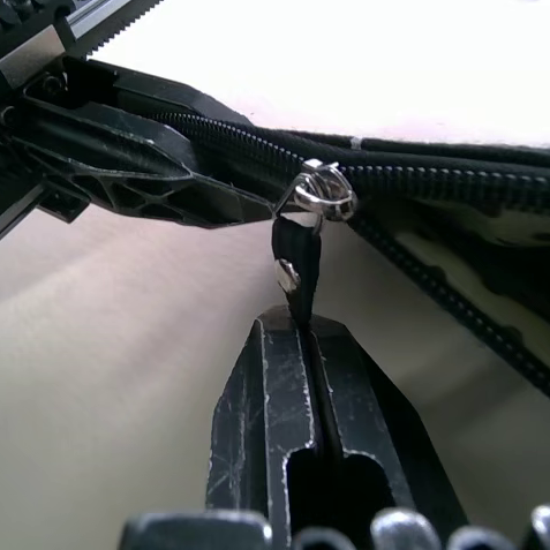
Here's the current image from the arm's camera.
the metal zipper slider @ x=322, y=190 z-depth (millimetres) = 70
